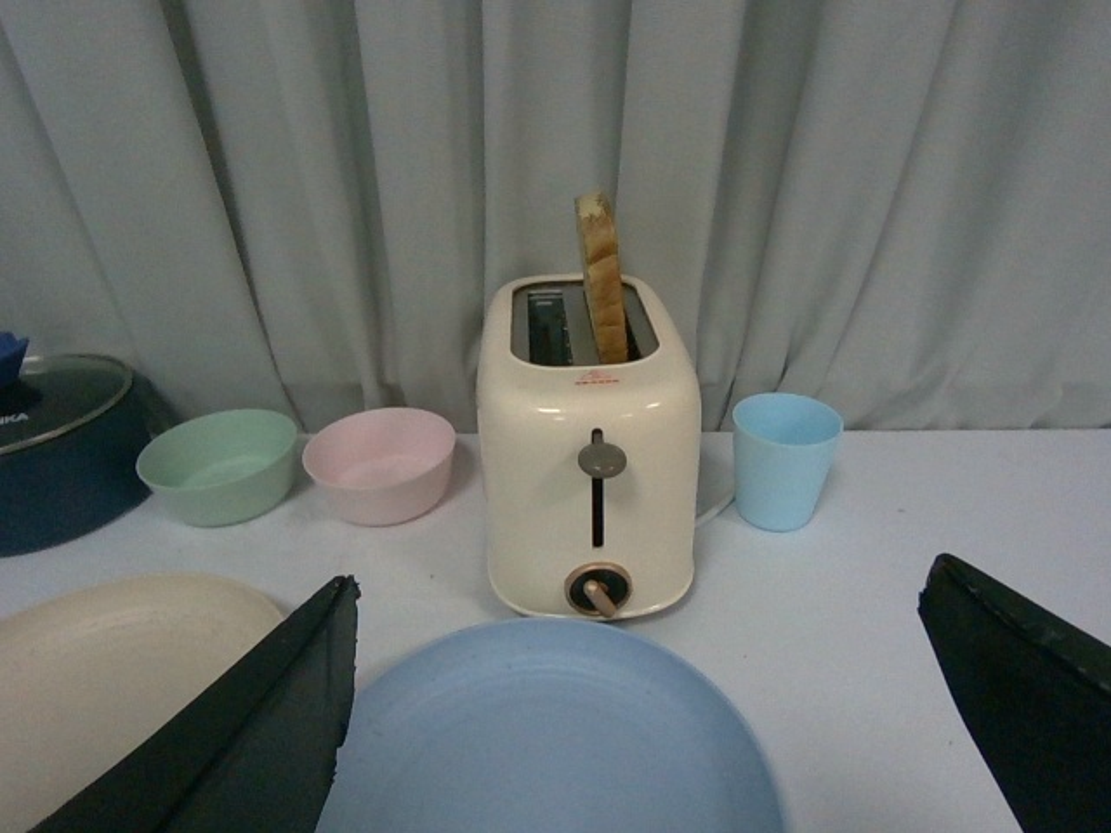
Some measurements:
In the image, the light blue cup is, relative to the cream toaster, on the right.
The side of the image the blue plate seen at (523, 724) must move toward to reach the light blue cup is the right.
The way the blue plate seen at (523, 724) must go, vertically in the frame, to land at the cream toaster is up.
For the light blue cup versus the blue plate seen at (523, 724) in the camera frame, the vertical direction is up.
